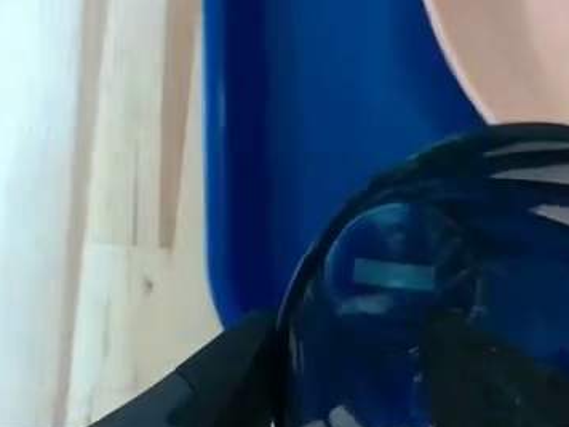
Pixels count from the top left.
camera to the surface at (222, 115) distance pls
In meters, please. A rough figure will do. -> 0.20
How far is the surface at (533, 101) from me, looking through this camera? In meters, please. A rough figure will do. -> 0.19
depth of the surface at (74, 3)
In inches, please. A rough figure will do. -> 9
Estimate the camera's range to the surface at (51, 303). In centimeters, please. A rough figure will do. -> 23
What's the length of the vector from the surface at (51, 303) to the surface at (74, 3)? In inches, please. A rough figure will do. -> 5
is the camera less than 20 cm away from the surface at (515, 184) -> Yes
